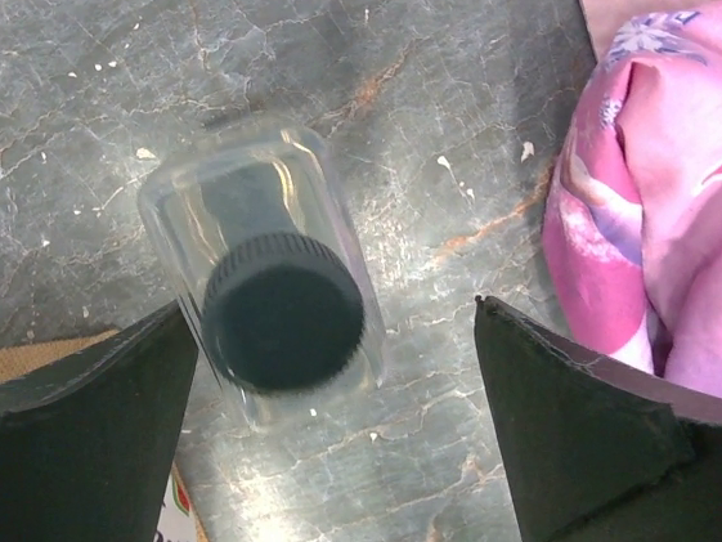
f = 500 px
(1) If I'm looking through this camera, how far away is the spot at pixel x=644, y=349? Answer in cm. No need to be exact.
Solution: Approximately 26 centimeters
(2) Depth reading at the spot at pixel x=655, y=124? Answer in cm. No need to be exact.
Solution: Approximately 19 centimeters
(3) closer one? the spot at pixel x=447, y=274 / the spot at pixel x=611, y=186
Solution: The spot at pixel x=611, y=186
